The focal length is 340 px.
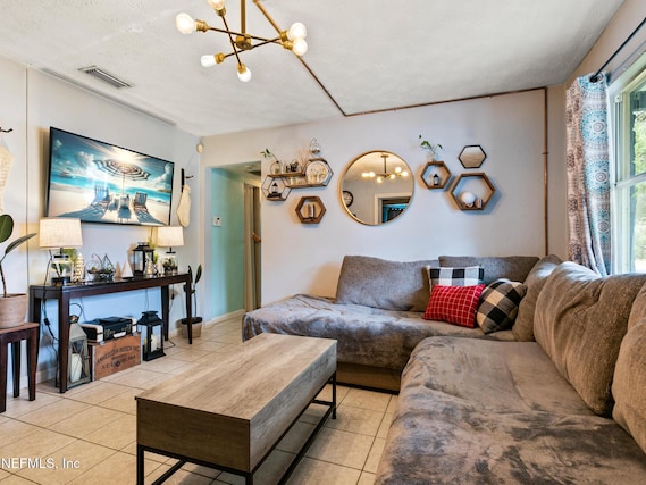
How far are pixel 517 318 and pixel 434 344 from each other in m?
0.64

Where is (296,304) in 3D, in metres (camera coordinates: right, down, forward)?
(-0.24, 0.57, 3.14)

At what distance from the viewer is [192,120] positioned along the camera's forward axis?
381cm

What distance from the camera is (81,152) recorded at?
2.90m

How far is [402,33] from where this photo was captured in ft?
7.30

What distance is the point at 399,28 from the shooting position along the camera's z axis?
2.18m

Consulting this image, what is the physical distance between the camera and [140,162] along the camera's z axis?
3.46 meters

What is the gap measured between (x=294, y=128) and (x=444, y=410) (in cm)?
339

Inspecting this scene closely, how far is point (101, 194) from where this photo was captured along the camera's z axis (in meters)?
3.09

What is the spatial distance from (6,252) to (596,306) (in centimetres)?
338

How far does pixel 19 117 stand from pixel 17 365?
1.82 m

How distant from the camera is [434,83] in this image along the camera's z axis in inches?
116

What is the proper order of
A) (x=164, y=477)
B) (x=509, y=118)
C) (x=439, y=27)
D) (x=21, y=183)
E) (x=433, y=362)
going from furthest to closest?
(x=509, y=118) → (x=21, y=183) → (x=439, y=27) → (x=433, y=362) → (x=164, y=477)

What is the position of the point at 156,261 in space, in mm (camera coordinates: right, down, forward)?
(-1703, 197, 3493)

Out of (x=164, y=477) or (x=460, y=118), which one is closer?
(x=164, y=477)

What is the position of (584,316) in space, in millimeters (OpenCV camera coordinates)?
(1049, 297, 1400)

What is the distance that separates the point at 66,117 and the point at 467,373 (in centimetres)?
354

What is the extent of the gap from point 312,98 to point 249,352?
2391 millimetres

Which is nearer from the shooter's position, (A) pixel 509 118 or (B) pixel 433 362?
(B) pixel 433 362

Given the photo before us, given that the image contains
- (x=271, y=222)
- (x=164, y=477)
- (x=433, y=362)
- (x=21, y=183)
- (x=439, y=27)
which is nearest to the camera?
(x=164, y=477)

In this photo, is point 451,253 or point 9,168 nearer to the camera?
point 9,168

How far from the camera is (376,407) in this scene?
2.29 metres

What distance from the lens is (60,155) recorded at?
9.02 feet
